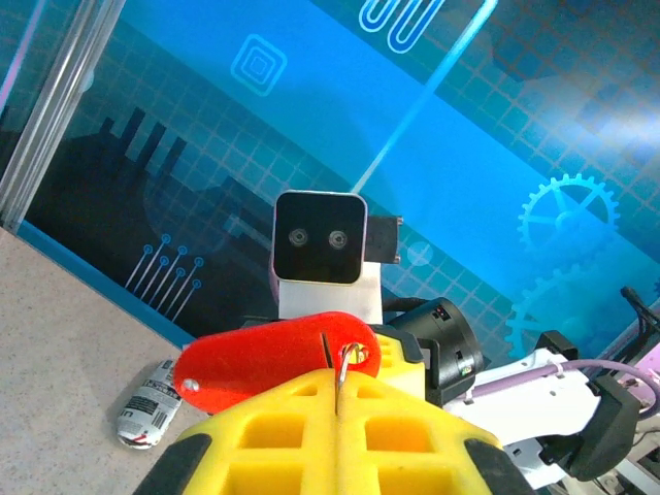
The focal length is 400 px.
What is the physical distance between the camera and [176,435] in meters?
0.558

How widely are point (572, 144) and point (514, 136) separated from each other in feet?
0.295

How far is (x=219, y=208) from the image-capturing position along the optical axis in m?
0.705

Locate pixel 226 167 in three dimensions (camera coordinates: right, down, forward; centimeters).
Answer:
(-17.7, -13.6, 68.6)

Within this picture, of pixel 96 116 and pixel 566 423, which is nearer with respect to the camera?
pixel 566 423

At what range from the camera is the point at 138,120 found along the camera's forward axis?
684 mm

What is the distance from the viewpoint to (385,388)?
8.1 centimetres

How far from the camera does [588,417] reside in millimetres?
333

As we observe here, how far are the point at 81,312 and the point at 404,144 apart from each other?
1.910ft

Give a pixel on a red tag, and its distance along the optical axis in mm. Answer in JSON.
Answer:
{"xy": [270, 357], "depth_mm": 106}

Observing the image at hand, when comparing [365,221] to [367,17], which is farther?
[367,17]

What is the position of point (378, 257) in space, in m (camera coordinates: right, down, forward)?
(0.023, 0.005, 0.190)

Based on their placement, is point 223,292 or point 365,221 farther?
point 223,292

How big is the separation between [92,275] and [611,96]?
0.919m

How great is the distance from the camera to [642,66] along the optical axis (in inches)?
22.75

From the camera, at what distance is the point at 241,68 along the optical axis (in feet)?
2.112

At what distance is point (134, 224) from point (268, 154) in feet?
0.934

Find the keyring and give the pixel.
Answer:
(342,372)

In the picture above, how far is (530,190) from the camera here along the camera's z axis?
63.7 centimetres
